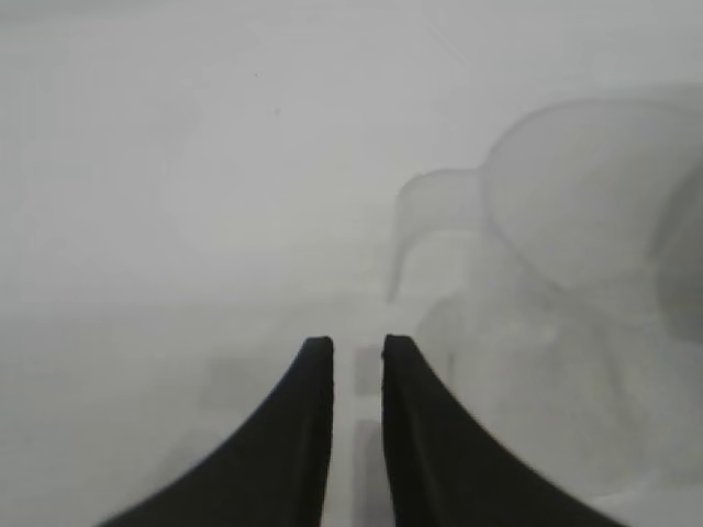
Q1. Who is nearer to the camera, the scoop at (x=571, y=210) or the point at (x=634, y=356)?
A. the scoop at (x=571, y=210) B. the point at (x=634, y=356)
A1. B. the point at (x=634, y=356)

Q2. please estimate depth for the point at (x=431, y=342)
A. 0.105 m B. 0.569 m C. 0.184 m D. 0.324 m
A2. C. 0.184 m

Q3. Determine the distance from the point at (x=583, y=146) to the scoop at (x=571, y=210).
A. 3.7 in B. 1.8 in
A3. B. 1.8 in

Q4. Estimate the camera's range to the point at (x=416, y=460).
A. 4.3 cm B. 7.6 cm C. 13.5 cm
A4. B. 7.6 cm

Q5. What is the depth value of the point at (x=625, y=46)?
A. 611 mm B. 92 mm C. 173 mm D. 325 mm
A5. D. 325 mm

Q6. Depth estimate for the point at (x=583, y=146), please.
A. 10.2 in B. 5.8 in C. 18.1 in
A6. A. 10.2 in

